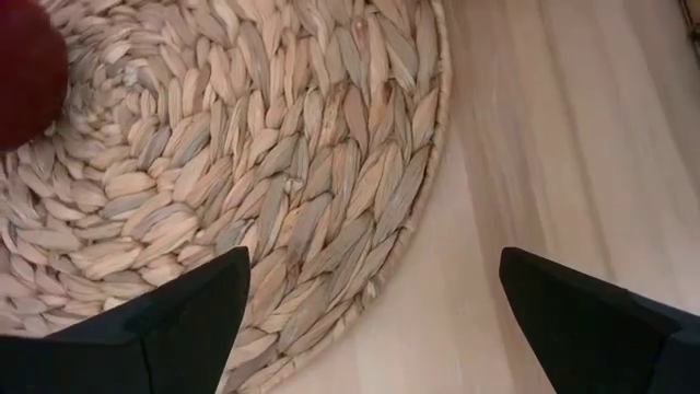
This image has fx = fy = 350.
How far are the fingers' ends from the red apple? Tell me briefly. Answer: Distance from the fingertips to the red apple: 21.6 cm.
